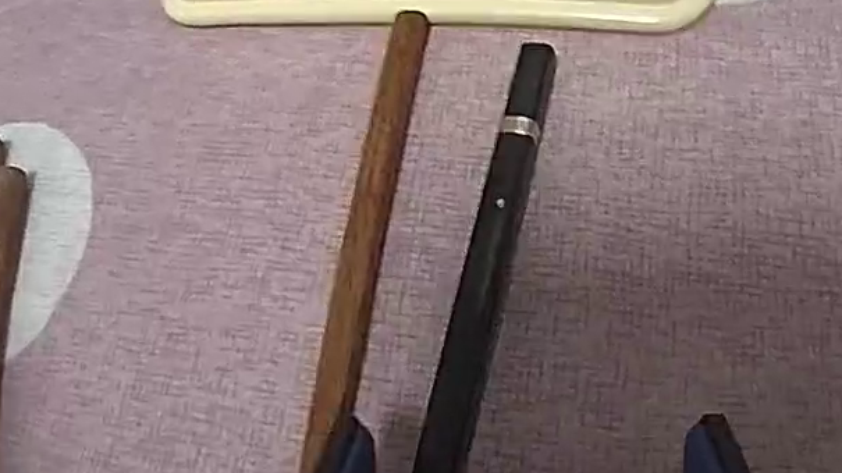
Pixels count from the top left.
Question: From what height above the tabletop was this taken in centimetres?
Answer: 13.5 centimetres.

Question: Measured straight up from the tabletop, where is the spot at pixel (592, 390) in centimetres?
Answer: 0.0 centimetres.

